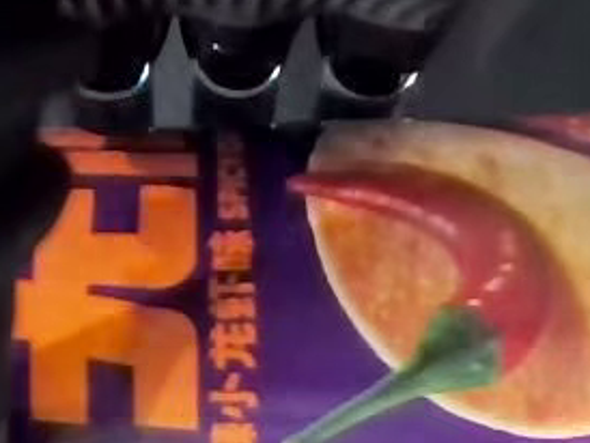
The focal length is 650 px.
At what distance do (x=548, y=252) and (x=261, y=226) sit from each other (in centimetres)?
3.8

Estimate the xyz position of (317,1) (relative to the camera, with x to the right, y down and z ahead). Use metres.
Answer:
(0.002, -0.024, 0.082)

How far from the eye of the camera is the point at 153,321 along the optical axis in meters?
0.08

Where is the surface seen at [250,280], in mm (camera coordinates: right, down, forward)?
(-6, 8, 89)

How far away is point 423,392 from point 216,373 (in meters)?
0.03

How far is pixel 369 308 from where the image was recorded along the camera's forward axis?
0.298ft

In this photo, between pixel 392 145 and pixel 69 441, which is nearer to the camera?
pixel 69 441

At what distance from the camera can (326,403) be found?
8.6 cm

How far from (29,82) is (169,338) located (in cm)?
4.3

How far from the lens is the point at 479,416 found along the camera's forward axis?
9.0cm

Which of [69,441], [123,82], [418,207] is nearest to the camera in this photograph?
[69,441]

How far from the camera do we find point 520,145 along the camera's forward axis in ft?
0.36

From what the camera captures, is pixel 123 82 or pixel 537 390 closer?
pixel 537 390

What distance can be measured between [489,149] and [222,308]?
47mm

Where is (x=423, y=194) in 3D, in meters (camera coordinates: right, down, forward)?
(0.017, -0.003, 0.099)

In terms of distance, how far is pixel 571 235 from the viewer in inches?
3.97

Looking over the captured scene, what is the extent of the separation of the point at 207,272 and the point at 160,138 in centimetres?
2.5

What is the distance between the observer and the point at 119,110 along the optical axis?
0.414ft

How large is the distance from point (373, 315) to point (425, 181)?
0.070 ft

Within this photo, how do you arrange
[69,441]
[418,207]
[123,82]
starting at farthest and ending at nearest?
[123,82], [418,207], [69,441]

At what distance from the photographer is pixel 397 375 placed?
0.09 m

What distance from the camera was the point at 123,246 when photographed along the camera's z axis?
88mm

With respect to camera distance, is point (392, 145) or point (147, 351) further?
point (392, 145)
